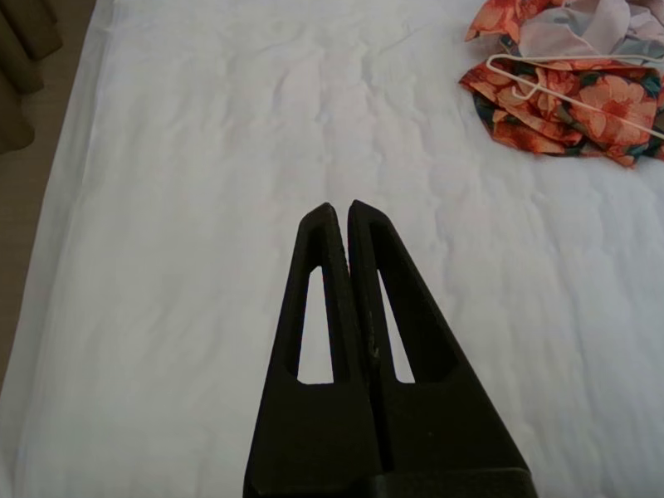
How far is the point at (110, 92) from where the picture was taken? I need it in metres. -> 0.726 metres
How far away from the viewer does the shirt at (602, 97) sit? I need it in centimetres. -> 65.8 centimetres
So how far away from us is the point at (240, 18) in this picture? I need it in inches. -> 31.6 inches
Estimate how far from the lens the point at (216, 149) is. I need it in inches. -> 27.0 inches
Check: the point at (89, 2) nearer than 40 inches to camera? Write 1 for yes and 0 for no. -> 0
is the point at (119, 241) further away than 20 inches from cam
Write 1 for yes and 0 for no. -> 1
